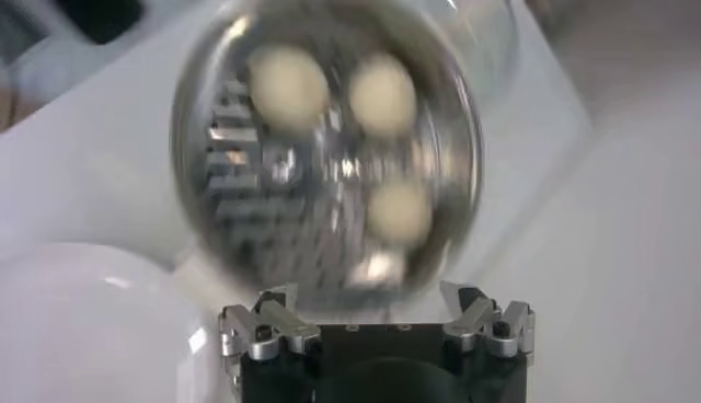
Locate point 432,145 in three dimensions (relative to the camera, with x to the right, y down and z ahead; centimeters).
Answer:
(9.1, -7.3, 41.7)

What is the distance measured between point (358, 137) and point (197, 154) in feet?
0.551

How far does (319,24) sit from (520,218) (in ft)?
1.688

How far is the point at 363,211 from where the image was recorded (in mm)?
405

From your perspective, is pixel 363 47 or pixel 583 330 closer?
pixel 363 47

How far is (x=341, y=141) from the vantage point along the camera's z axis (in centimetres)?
39.6

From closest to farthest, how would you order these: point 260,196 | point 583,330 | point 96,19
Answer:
point 260,196
point 583,330
point 96,19

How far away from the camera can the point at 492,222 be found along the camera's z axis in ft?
2.143

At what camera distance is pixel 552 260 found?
23.52 inches

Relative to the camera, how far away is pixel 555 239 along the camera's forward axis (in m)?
0.610

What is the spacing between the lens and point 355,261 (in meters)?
0.400

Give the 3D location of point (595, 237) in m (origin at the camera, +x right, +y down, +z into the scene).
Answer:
(0.398, 0.047, 0.588)

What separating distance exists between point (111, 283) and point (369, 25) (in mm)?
417

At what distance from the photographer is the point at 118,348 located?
435 millimetres

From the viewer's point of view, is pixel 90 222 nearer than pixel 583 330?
Yes

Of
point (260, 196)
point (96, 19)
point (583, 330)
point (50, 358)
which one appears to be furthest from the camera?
point (96, 19)

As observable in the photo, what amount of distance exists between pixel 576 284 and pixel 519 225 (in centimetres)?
14.3

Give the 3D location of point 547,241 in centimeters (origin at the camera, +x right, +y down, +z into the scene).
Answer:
(33.3, 5.7, 61.7)

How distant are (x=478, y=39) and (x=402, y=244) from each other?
1.419 feet

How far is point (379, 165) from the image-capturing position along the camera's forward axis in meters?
0.410

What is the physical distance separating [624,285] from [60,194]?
0.817 m

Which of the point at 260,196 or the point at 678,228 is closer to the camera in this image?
the point at 260,196

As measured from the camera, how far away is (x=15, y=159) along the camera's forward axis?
0.404m
